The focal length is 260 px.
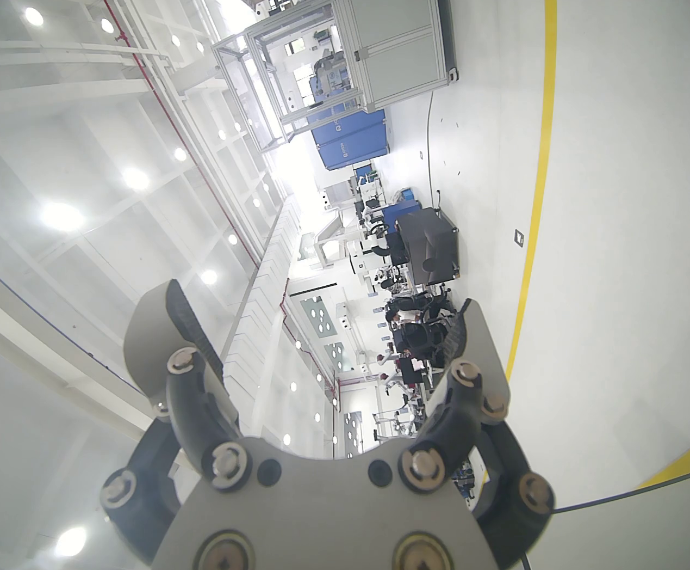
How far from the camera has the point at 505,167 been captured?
170.6 cm

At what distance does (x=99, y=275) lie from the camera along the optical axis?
10.374ft

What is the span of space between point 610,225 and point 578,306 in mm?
471

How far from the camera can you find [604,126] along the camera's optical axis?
891mm

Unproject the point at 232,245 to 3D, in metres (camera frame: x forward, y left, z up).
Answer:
(5.844, 2.589, 0.903)

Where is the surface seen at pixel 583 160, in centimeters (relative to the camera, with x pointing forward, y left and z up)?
(103.0, -96.3, 50.2)

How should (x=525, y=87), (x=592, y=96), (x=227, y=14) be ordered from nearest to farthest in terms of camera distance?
1. (x=592, y=96)
2. (x=525, y=87)
3. (x=227, y=14)

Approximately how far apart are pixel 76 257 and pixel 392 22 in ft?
13.346

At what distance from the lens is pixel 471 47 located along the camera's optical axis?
5.256 feet

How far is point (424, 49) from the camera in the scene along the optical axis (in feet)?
5.971

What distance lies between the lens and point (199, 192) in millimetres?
5138

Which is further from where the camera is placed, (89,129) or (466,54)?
(89,129)

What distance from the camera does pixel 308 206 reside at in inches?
325.83

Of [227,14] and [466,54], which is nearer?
[466,54]

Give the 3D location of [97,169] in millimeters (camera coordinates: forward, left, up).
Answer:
(3259, 3458, 1625)

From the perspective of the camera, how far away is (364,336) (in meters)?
8.070

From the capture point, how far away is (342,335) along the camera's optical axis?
25.786 feet

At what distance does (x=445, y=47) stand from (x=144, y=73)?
535.9cm

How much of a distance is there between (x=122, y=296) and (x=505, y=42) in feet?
15.914

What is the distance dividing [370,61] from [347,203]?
6.345 metres

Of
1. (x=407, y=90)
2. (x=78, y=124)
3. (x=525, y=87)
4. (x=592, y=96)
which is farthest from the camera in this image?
(x=78, y=124)

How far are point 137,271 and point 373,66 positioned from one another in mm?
4047

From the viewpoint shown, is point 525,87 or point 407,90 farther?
point 407,90
